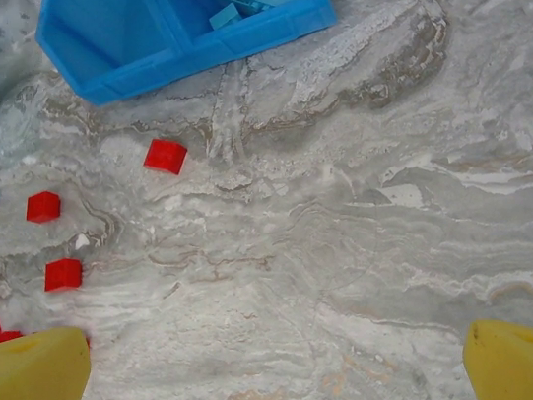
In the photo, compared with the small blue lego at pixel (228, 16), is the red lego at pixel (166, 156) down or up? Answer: down
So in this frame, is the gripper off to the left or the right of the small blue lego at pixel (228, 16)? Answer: right
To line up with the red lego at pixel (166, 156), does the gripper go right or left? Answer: left
